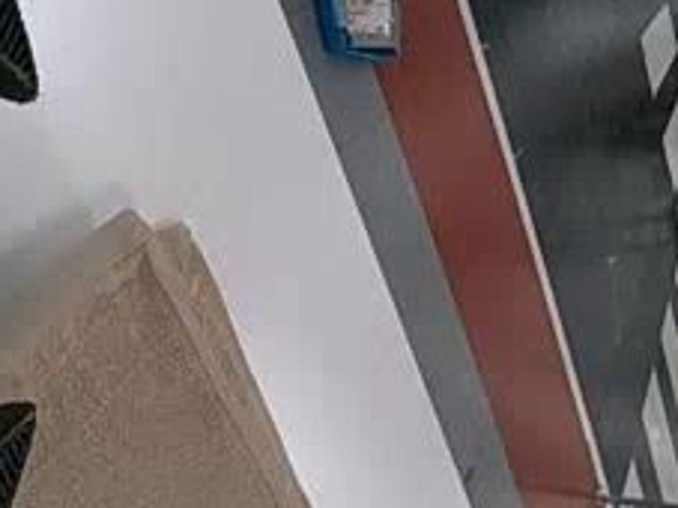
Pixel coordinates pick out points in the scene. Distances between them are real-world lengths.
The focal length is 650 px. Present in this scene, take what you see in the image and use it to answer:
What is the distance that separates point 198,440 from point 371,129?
1.806m

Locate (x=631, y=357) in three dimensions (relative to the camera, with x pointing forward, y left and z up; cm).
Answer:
(427.2, -185.6, -65.8)

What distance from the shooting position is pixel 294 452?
15.59 inches

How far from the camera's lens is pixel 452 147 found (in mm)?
2527

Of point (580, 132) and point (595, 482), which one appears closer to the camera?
point (595, 482)

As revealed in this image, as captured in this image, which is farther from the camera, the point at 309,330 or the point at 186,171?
the point at 309,330

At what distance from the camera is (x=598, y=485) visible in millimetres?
3419

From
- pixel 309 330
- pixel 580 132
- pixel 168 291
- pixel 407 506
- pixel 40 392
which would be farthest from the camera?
pixel 580 132

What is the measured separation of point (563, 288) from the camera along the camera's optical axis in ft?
11.080

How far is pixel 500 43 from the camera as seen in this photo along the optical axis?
10.109 feet

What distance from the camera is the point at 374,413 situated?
1.538ft

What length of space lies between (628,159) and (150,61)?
510.3 cm

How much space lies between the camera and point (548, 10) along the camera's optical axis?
12.426 feet

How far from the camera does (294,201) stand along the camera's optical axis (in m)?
0.422

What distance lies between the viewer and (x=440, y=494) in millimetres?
530

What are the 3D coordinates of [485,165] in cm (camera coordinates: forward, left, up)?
(277.5, -60.9, 37.0)

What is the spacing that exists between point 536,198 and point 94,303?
312.9 centimetres

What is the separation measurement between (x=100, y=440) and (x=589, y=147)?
13.883 feet

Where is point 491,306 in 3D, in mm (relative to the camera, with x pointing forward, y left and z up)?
(2640, -602, -209)

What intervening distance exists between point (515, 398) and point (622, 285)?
1994 millimetres

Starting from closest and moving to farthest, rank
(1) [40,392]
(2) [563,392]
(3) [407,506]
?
1. (1) [40,392]
2. (3) [407,506]
3. (2) [563,392]

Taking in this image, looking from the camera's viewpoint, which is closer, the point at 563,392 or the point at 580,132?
the point at 563,392

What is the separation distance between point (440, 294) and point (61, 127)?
2084mm
